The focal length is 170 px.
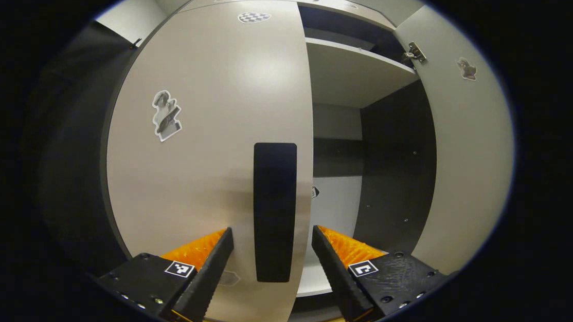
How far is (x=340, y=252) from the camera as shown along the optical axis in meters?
0.095

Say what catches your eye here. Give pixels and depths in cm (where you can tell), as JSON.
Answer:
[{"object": "sticker", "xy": [165, 116], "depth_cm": 12.8}, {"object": "hinge", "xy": [414, 52]}, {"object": "shoe cabinet", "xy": [355, 73], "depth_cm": 24.4}]

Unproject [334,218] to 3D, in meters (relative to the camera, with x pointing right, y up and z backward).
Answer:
(0.144, -0.196, -0.452)

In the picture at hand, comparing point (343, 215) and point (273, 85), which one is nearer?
point (273, 85)

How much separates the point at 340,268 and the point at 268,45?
0.778ft

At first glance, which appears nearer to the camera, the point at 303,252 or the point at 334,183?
the point at 303,252

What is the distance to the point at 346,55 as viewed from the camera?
190mm

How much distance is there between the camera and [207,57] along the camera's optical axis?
0.134m

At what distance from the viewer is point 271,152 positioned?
0.112 meters

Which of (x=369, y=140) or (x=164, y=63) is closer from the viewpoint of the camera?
(x=164, y=63)

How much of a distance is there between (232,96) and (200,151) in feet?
0.213

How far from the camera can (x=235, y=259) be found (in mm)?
136

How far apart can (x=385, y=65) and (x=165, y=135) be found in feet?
1.107

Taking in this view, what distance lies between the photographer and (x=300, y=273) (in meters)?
0.140

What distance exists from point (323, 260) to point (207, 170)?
0.132m

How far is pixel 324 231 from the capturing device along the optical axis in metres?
0.136

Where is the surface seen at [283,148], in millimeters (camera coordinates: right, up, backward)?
(-2, 10, -113)

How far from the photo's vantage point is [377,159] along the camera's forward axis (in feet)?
1.251
